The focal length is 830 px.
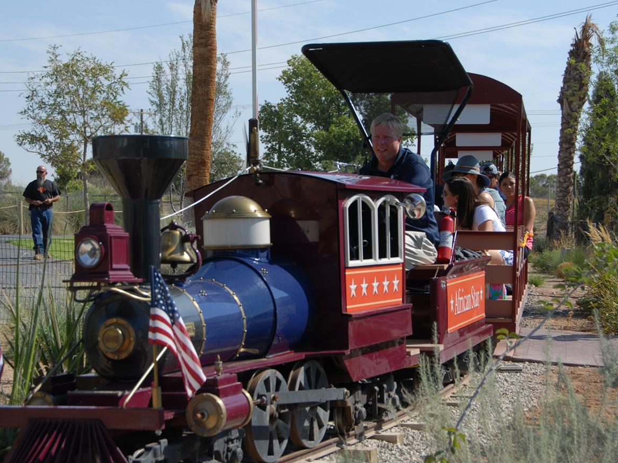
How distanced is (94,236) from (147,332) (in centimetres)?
64

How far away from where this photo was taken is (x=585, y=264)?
582cm

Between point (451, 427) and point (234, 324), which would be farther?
point (234, 324)

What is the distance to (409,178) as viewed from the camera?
24.4 feet

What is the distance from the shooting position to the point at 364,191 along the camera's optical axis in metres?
6.27

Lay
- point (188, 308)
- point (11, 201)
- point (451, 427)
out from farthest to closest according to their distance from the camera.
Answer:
point (11, 201) > point (188, 308) > point (451, 427)

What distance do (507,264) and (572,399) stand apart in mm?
5766

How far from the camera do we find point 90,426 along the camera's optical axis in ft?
14.7

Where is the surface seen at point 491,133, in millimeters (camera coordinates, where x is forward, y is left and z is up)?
(14264, -3108, 1672)

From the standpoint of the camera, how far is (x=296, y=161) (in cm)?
4645

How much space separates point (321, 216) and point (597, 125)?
47.9 ft

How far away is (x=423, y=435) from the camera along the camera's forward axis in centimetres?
648

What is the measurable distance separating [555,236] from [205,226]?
74.3 ft

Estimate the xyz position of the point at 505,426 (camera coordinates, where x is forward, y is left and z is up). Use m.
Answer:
(4.53, -1.07, -1.06)

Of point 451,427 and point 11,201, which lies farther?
point 11,201

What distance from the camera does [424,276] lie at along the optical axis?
7.51m

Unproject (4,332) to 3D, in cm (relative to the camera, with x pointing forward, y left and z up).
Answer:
(739, 275, -91)

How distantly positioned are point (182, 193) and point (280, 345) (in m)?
15.2

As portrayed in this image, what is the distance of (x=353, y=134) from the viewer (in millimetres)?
43249

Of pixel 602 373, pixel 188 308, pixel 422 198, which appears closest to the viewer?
pixel 188 308

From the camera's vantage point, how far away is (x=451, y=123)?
28.5ft

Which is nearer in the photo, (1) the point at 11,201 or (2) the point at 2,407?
(2) the point at 2,407

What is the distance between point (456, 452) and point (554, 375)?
5287 millimetres
